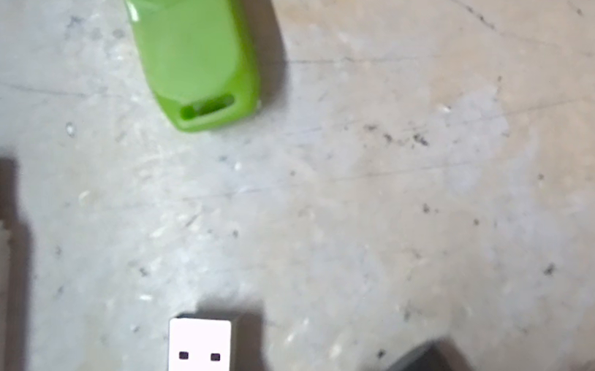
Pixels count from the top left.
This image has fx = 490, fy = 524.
The spot at pixel (349, 112) is how far from the camera, in cm? -> 10.2
Is the spot at pixel (202, 242) less than 8 cm out from the lens? True or false? -> false
Distance of the spot at pixel (314, 355) from the lens, in cm? -> 10.7
How far into the scene is the spot at pixel (349, 123), counting from the camera, in cm? -> 10.2
Work out how far the spot at pixel (515, 253) is from the camera's viewpoint. Measure in cm. -> 9.3
